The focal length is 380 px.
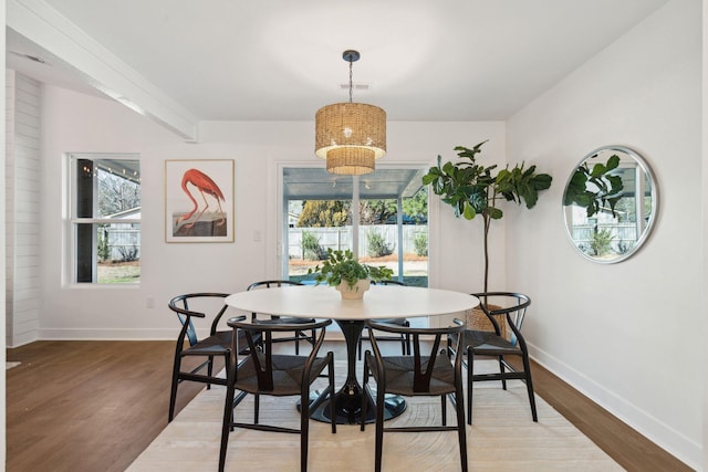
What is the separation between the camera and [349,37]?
2.44 metres

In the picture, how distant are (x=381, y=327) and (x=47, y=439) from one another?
202 cm

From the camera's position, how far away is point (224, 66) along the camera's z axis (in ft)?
9.43

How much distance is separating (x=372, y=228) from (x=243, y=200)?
1464 mm

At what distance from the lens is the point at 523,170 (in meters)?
3.77

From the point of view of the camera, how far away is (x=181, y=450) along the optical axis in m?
2.02

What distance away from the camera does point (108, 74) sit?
8.80ft

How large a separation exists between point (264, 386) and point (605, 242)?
232cm

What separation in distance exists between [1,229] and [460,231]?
3839mm

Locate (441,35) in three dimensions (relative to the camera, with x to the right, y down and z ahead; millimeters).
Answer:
(559, -1273, 2424)

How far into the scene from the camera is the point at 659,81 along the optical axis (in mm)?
2137

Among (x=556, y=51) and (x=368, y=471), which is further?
(x=556, y=51)

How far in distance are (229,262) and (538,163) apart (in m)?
3.27

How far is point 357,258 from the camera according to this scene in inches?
172

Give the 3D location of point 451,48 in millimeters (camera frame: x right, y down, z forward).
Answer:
(661, -1270, 2574)

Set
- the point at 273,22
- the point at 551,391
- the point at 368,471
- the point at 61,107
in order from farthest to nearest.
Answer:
the point at 61,107 > the point at 551,391 > the point at 273,22 > the point at 368,471

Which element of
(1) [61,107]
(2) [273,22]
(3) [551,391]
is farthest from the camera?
(1) [61,107]

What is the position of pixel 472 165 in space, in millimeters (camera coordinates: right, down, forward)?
(1296, -772, 4156)

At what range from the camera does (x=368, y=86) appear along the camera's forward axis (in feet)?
10.5

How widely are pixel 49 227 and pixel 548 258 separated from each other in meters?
5.06

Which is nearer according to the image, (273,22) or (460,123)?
(273,22)

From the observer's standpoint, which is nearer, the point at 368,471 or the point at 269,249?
the point at 368,471

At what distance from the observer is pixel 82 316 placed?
415 cm
